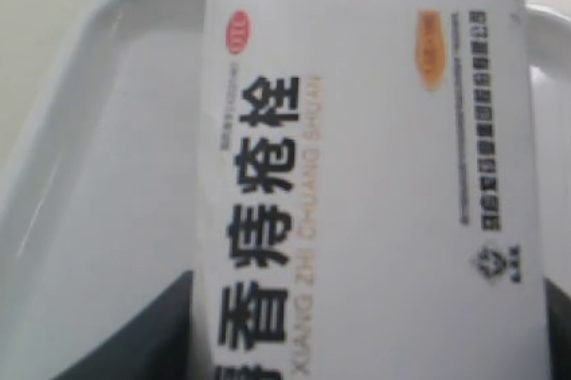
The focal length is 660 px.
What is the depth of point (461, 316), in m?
0.091
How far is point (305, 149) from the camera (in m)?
0.099
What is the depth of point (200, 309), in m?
0.093
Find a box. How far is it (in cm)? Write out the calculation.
Pixel: (370, 249)
Edges: (199, 238), (538, 237)
Apparent size = √((538 − 199)² + (238 − 237)²) = 339 px
Real size ≈ 4.9 cm
Depth = focal length × real size / apparent size = 660 × 4.9 / 339 = 9.5 cm
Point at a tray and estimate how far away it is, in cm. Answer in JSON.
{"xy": [86, 234], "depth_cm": 20.2}
